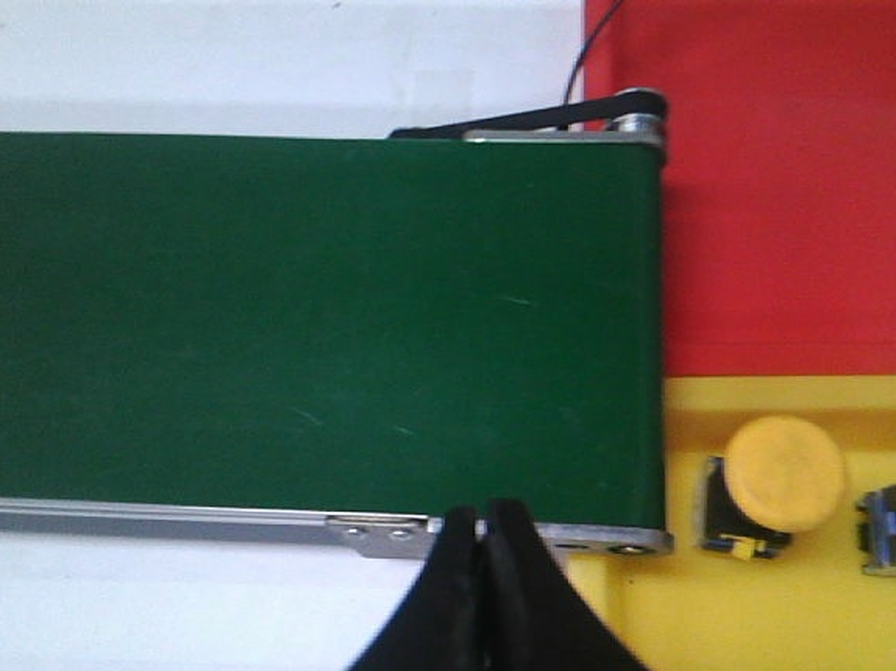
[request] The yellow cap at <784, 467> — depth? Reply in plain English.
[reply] The camera's distance to the yellow cap at <784, 467> comes out to 24 cm.
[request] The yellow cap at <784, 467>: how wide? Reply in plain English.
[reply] Edge to edge, the yellow cap at <784, 467> spans 4 cm.
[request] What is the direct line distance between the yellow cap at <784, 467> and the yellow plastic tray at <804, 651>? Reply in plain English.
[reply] The distance separating the yellow cap at <784, 467> and the yellow plastic tray at <804, 651> is roughly 9 cm.
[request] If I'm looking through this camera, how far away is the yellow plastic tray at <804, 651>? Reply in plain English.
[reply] The yellow plastic tray at <804, 651> appears at a camera distance of 29 cm.
